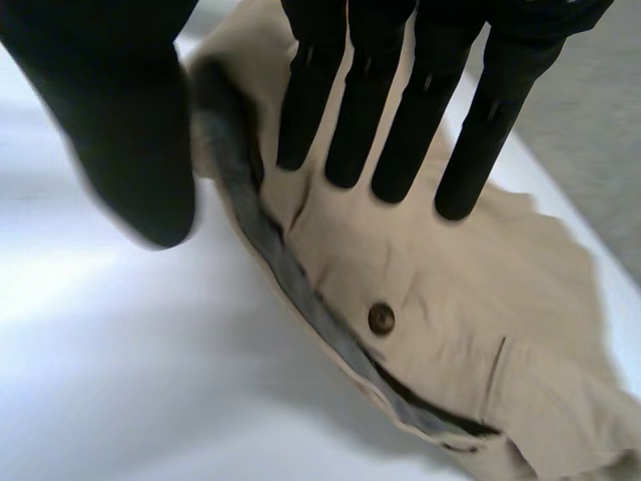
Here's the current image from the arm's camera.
* **depth of point (206, 360):** 27 centimeters
* **range to point (122, 392):** 24 centimeters
* **camera range to point (633, 115):** 62 centimeters
* **point (139, 394) observed depth:** 24 centimeters
* **point (633, 115) distance from point (206, 360):** 73 centimeters
* **depth at point (62, 306):** 25 centimeters
* **closest between point (146, 454) and point (611, 216):** point (146, 454)
